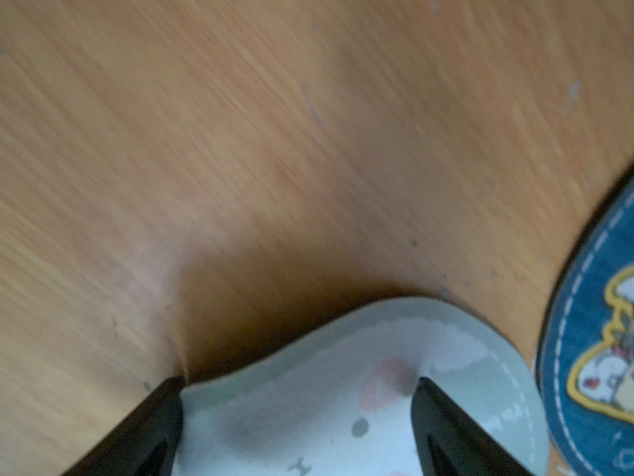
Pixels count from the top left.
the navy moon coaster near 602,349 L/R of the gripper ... right
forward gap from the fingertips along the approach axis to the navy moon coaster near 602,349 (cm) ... 1.3
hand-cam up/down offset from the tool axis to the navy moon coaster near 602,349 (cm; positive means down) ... -0.3
